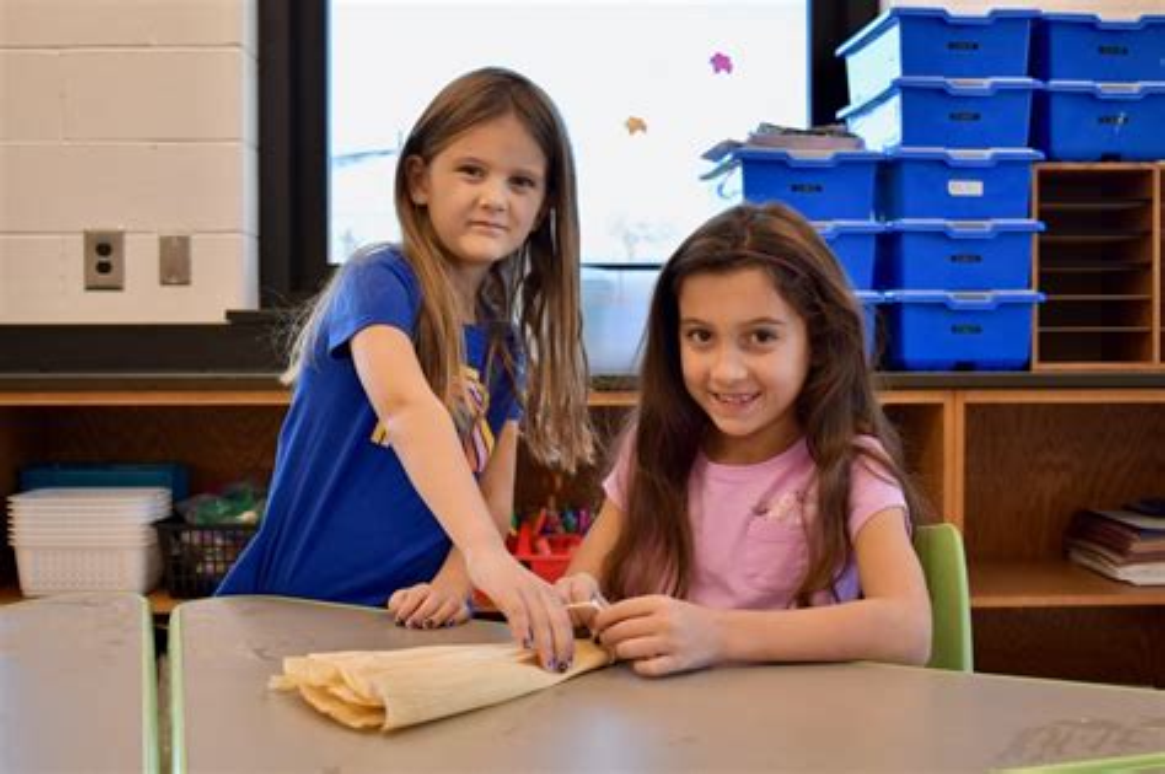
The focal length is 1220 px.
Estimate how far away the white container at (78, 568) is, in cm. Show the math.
Edge pixels: (16, 572), (159, 570)
Actual size ≈ 24.5 cm
Apparent size = √((159 − 16)² + (572 − 570)²) = 143 px
Depth = focal length × actual size ÷ apparent size = 1220 × 24.5 ÷ 143 = 209.0 cm
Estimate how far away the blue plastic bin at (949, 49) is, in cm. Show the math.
Edge pixels: (836, 51), (1035, 18)
Actual size ≈ 36.1 cm
Apparent size = √((1035 − 836)² + (51 − 18)²) = 202 px
Depth = focal length × actual size ÷ apparent size = 1220 × 36.1 ÷ 202 = 218.0 cm
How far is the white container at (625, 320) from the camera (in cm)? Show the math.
Edge pixels: (620, 266), (620, 375)
Actual size ≈ 21.2 cm
Apparent size = 375 − 266 = 109 px
Depth = focal length × actual size ÷ apparent size = 1220 × 21.2 ÷ 109 = 237.3 cm
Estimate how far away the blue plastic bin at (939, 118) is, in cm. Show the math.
Edge pixels: (839, 114), (1031, 111)
Actual size ≈ 34.6 cm
Apparent size = √((1031 − 839)² + (114 − 111)²) = 192 px
Depth = focal length × actual size ÷ apparent size = 1220 × 34.6 ÷ 192 = 219.9 cm
